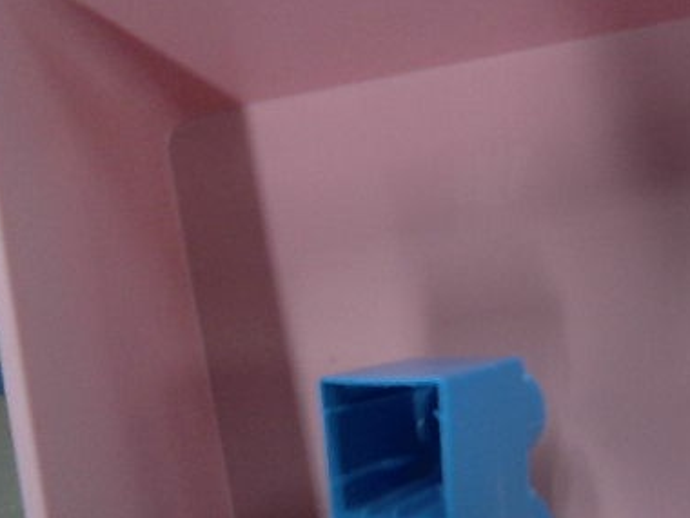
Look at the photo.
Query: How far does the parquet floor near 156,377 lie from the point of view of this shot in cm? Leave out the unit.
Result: parquet floor not visible
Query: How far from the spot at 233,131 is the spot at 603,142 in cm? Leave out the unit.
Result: 11.6
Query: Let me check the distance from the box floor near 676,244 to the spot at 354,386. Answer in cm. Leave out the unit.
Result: 11.7
